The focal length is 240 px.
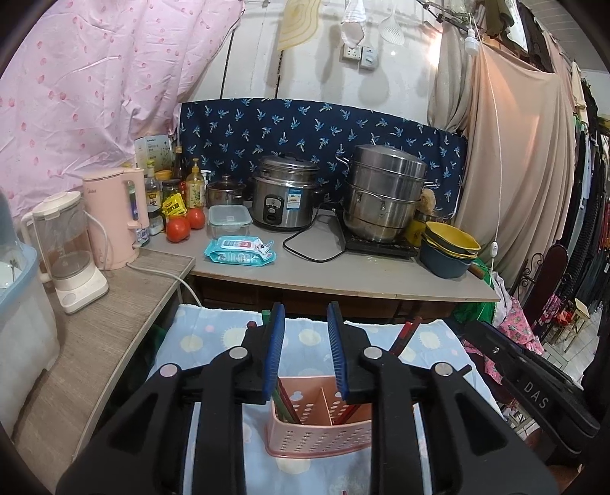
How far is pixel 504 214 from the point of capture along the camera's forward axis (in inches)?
36.54

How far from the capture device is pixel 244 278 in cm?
58.9

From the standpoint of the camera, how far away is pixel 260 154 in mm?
1024

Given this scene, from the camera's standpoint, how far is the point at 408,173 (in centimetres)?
69.5

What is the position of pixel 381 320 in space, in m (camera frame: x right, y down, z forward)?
(0.289, 0.280, 0.829)

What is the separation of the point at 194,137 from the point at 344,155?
73.8 centimetres

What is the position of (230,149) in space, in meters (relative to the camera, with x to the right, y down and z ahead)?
(-0.359, -0.470, 1.020)

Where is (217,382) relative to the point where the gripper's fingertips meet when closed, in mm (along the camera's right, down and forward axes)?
(-28, 9, -68)

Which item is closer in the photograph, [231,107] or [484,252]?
[231,107]

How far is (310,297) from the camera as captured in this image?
70.8 cm

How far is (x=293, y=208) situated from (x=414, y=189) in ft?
1.434

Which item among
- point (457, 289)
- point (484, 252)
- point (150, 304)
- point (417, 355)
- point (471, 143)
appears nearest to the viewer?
point (150, 304)

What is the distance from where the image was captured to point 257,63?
0.893 meters

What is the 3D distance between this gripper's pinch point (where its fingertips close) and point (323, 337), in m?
0.377

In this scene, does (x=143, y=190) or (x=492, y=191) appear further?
(x=492, y=191)

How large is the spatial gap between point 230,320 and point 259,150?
2.690 ft

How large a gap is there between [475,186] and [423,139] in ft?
1.149

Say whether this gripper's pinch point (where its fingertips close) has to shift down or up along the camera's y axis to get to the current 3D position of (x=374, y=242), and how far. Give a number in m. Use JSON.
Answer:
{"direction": "up", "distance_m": 0.052}

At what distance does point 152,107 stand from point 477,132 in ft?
4.783

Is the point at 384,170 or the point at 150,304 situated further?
the point at 384,170

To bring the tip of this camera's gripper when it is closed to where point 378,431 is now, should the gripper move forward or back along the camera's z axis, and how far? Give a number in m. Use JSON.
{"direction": "back", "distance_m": 0.084}

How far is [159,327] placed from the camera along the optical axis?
0.429 meters

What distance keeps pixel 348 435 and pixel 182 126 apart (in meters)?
1.284

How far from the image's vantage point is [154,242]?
2.169ft

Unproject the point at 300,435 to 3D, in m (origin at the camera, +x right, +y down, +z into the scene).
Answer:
(-0.006, 0.198, 0.188)

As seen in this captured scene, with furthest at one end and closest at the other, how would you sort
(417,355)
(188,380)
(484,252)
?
1. (484,252)
2. (417,355)
3. (188,380)

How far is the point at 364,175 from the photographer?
2.424 ft
